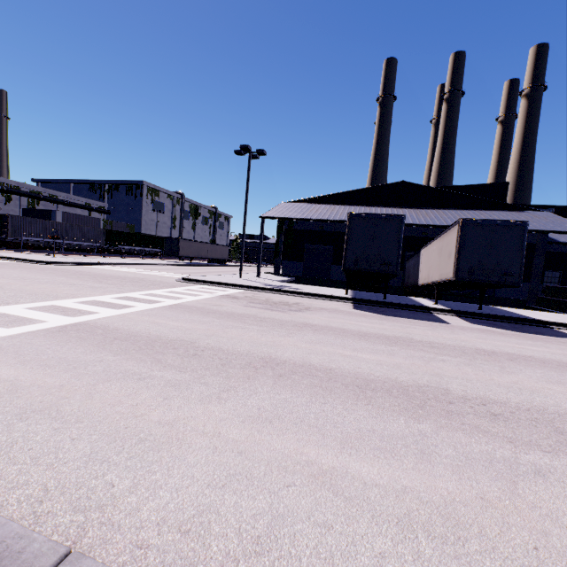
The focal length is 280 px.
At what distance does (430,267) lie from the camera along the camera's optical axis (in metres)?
17.5

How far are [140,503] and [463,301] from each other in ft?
99.6

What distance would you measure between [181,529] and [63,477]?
1166mm

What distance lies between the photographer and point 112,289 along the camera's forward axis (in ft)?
41.8

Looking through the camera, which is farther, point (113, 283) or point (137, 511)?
point (113, 283)

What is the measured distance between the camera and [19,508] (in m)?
2.06

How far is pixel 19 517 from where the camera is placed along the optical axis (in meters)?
1.99

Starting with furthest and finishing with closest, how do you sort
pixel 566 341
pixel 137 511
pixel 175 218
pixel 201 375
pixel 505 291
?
pixel 175 218 > pixel 505 291 > pixel 566 341 > pixel 201 375 > pixel 137 511

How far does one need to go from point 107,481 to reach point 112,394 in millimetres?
1605

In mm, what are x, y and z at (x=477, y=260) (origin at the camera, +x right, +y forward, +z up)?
(8631, 12641, 1007)

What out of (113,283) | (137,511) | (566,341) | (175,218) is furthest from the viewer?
(175,218)

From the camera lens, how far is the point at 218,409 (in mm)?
3619

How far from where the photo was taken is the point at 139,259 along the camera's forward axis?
4425cm

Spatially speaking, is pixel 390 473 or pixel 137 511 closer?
pixel 137 511

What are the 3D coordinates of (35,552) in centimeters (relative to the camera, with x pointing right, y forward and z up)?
(-150, 172, -163)

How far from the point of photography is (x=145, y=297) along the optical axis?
37.6 ft

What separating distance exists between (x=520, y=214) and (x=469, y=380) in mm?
25643

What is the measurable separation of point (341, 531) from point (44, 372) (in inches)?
178

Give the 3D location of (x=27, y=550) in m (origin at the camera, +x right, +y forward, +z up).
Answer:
(-1.55, 1.72, -1.62)

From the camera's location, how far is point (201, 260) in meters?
62.6

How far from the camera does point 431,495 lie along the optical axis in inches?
99.7

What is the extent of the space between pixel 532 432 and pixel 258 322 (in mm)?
6568

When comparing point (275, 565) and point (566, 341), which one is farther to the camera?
point (566, 341)
